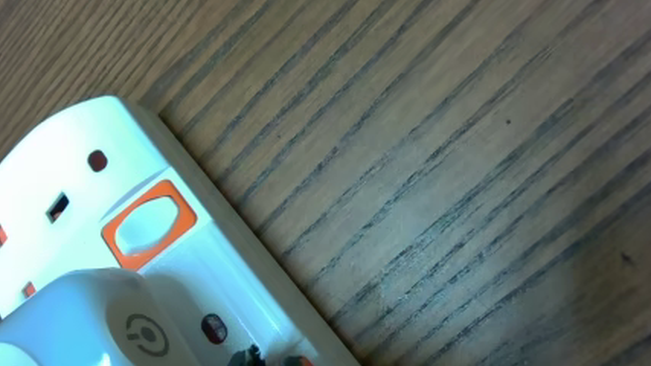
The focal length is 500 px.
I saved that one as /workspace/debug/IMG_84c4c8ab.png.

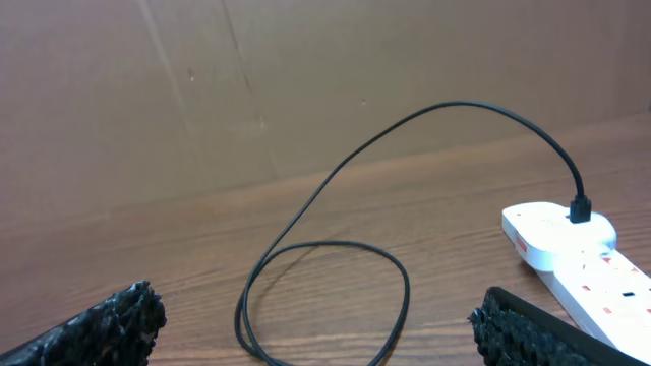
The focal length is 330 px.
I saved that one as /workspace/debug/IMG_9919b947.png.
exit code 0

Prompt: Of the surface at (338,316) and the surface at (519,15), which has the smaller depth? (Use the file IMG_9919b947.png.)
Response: The surface at (338,316)

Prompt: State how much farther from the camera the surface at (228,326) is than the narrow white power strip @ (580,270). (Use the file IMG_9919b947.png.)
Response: 2.9 in

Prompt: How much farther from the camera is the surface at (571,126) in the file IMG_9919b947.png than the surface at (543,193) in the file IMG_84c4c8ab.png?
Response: 18.1 in

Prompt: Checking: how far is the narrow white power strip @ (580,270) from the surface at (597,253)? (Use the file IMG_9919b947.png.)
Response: 0.8 in

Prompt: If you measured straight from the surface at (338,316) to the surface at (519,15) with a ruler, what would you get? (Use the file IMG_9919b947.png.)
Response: 20.7 in

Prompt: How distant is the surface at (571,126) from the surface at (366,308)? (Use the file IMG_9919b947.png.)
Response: 20.2 in

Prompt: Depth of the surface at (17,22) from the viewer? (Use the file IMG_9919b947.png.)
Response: 22.9 in

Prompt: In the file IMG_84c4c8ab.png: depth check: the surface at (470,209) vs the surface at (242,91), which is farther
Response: The surface at (242,91)

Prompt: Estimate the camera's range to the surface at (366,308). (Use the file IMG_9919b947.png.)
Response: 12.7 in

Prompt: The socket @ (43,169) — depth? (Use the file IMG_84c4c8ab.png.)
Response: 5.1 in

